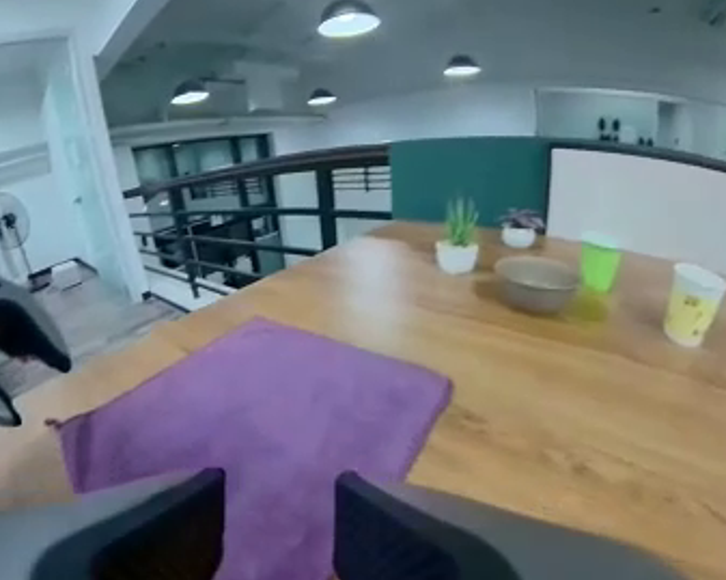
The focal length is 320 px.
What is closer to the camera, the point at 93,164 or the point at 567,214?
the point at 567,214

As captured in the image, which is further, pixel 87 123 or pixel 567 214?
pixel 87 123

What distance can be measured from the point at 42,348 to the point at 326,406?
258 mm

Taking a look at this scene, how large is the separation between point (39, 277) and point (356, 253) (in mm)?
4643

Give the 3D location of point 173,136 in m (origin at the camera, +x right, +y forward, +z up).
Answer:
(-3.091, 4.642, 2.704)

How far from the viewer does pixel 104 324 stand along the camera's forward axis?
2.063m

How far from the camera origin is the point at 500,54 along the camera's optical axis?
4292 mm

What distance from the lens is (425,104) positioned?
5296 millimetres

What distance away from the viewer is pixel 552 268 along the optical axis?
45.5 cm

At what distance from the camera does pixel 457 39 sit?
4294 millimetres

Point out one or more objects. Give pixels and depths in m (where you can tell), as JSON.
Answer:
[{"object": "low white partition", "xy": [718, 212]}, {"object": "teal panel", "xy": [462, 171], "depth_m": 0.858}, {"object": "black railing", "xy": [235, 212]}]

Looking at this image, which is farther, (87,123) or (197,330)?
(87,123)

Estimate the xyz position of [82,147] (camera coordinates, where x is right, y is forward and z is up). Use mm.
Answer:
(-2209, 1923, 1247)

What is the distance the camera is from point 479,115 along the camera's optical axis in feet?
16.213

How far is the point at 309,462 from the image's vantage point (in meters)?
0.221

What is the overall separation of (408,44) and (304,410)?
234.10 inches

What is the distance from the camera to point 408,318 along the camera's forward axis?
0.428 meters

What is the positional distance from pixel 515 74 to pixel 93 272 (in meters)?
6.595
